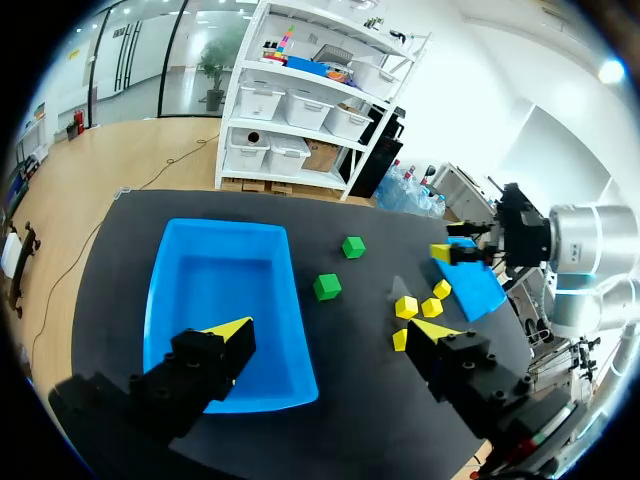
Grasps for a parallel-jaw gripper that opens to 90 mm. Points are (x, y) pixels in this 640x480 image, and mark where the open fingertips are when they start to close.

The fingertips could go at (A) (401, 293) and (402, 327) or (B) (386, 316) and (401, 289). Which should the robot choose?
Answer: A

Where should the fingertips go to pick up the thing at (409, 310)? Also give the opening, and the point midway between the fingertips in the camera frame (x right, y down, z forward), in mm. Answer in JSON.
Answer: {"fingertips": [[395, 297], [410, 323]], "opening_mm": 59, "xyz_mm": [137, 122, 364]}

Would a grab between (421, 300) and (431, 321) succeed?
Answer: Yes

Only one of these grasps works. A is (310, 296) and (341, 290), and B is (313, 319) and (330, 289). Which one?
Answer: A

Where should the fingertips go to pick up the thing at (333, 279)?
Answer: [[314, 270], [336, 310]]

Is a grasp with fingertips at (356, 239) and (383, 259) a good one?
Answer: No

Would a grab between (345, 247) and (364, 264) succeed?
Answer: No

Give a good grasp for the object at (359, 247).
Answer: [[337, 239], [366, 261]]

